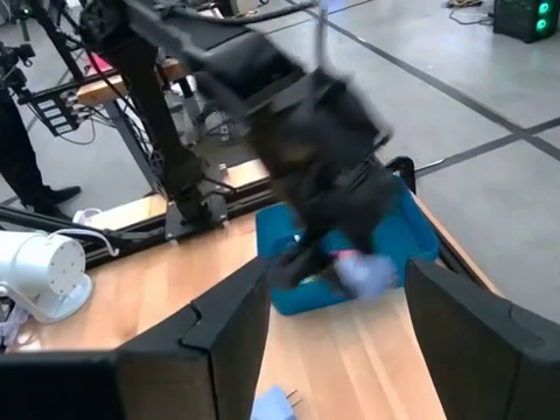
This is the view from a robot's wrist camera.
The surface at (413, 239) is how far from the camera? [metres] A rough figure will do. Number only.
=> 0.6
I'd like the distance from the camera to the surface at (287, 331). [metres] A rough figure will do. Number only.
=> 0.5
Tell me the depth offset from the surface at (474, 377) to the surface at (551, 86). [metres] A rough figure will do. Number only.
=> 2.2
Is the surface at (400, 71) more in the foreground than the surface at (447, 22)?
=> yes
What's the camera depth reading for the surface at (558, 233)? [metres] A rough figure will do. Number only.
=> 1.5
